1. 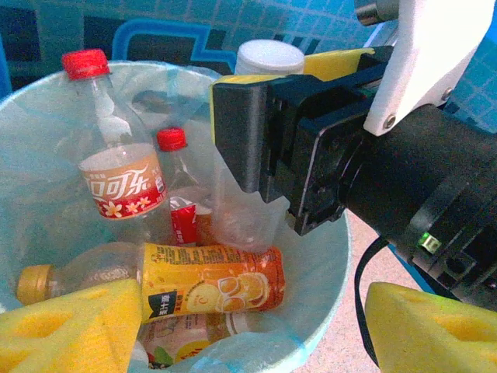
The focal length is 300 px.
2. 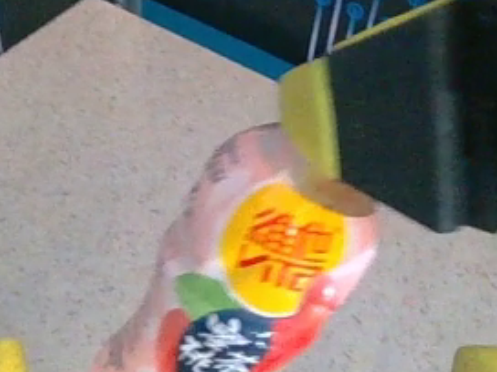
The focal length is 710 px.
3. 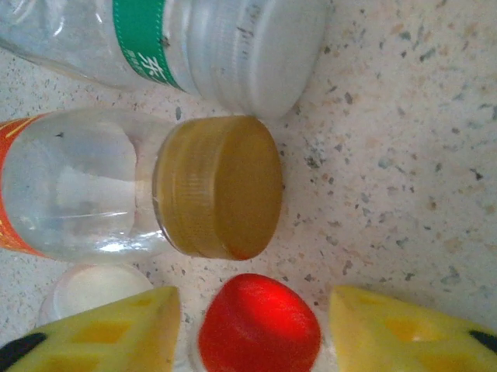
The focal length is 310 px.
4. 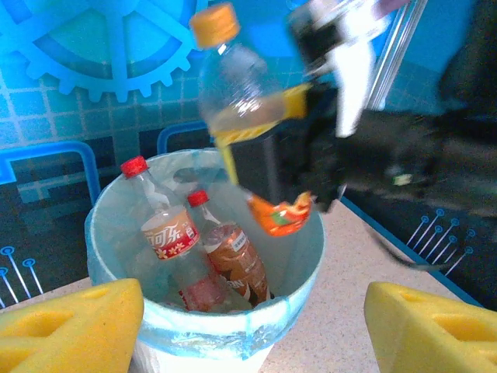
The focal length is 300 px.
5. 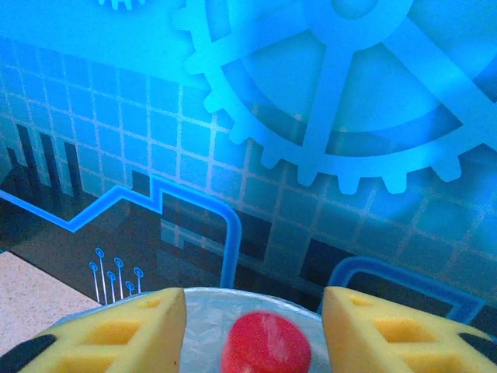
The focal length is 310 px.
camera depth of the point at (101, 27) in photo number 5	0.28 meters.
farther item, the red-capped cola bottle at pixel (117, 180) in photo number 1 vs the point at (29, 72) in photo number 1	The point at (29, 72) in photo number 1.
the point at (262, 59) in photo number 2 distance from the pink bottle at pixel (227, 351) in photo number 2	0.57 meters.
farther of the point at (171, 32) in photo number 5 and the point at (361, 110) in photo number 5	The point at (171, 32) in photo number 5.
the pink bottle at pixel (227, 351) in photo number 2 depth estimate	0.24 meters.
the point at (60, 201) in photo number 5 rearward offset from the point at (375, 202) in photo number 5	0.19 meters.
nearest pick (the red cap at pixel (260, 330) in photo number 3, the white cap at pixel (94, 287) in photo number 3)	The red cap.
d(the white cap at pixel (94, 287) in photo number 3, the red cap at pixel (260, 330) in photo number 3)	0.07 meters.
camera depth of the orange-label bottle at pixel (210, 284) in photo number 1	0.24 meters.
